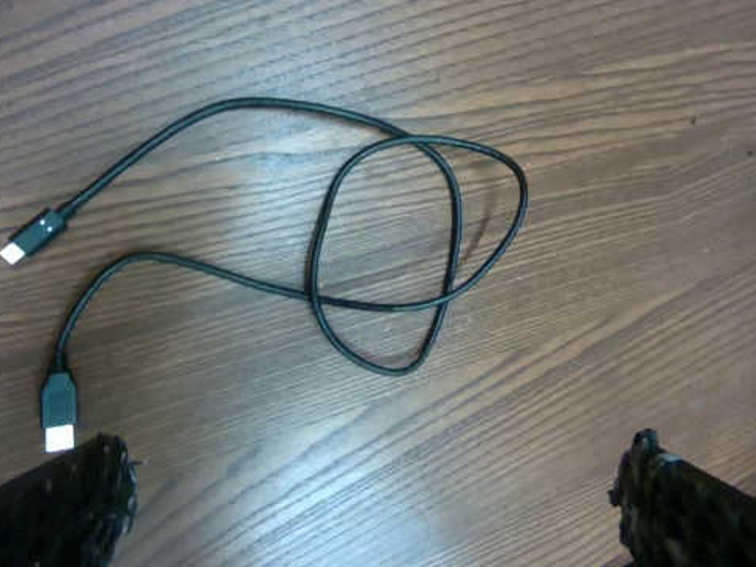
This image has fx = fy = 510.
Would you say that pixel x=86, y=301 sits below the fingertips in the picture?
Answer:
No.
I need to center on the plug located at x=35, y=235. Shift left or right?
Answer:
Looks like left.
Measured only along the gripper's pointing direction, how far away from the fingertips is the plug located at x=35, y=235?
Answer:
Around 15.4 centimetres forward.
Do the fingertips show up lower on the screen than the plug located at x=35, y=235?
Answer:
Yes.
